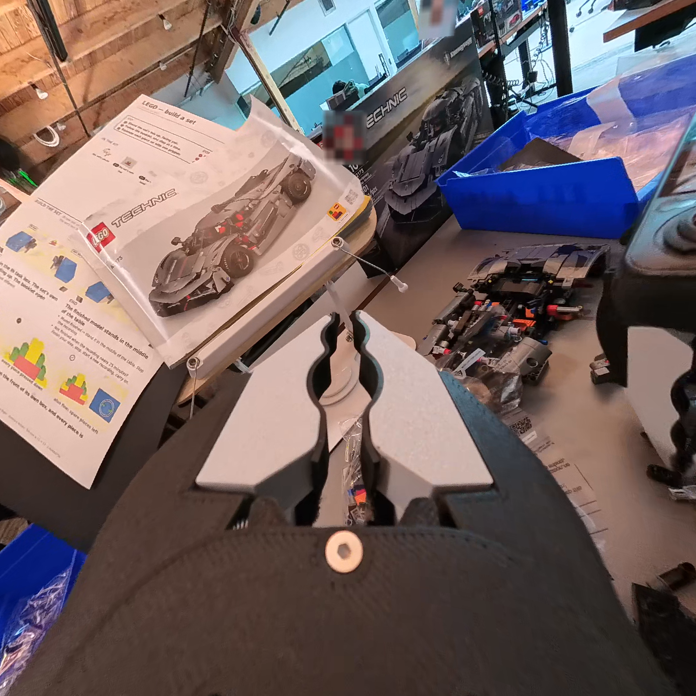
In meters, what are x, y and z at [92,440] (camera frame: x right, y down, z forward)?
(-0.259, 0.094, 0.302)

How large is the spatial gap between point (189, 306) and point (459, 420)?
0.966 ft

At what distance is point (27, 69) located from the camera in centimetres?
354.3

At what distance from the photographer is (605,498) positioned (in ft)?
0.67

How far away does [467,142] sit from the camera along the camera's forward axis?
0.60m

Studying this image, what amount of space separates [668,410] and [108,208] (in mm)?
495

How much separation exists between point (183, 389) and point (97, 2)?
6.14 metres

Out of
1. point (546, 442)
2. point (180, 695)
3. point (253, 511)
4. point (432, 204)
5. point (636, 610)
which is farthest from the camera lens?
point (432, 204)

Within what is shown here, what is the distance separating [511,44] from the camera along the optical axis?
2376 mm

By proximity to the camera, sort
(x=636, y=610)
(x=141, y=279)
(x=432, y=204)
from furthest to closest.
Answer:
1. (x=432, y=204)
2. (x=141, y=279)
3. (x=636, y=610)

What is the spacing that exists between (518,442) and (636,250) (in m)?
0.08

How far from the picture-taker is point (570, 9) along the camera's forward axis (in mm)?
3816

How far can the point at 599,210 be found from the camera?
0.34 m

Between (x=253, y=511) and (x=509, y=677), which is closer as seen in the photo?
(x=509, y=677)

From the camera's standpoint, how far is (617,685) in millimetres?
38

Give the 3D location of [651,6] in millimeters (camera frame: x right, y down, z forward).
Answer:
(1060, -1193, 1029)

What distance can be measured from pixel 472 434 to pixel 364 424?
0.089 feet

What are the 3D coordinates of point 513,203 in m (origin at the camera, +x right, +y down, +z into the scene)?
(0.237, -0.206, 0.423)

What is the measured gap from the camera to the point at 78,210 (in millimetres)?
355

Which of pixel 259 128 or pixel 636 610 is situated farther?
pixel 259 128

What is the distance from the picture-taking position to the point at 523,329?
300 mm

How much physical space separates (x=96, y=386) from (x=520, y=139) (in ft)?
2.45

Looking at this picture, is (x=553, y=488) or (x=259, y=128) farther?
(x=259, y=128)
